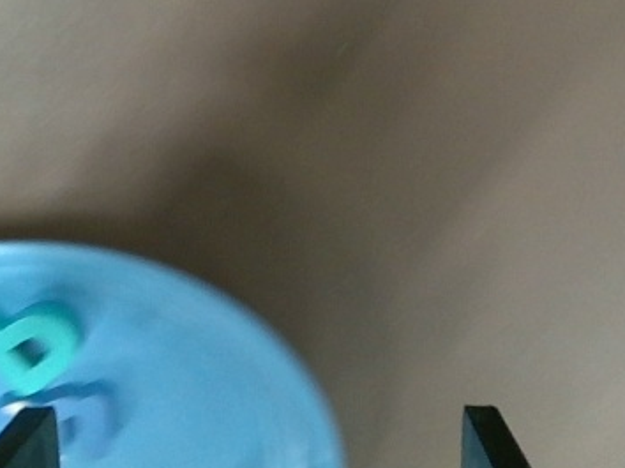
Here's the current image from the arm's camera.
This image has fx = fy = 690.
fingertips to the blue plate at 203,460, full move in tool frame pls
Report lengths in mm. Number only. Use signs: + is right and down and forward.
-24, 43, 61
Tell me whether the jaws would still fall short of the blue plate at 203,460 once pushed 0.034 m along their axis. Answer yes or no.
yes
